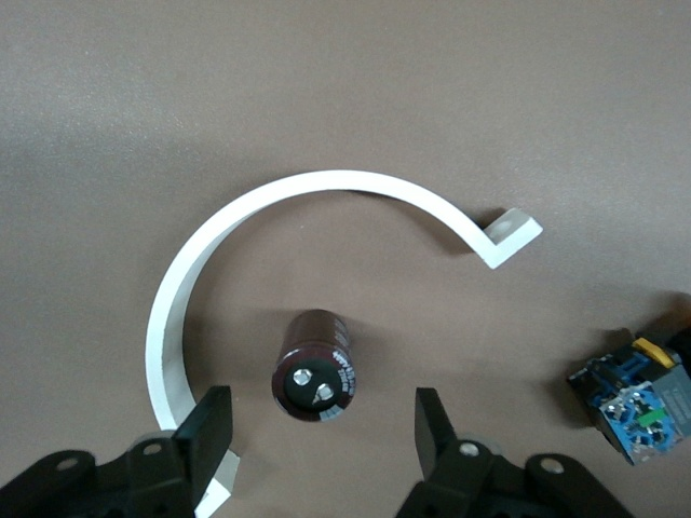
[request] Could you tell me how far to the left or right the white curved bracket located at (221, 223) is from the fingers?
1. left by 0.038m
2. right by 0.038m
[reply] 1. left by 0.038m
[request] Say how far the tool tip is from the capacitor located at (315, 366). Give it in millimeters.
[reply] 30mm
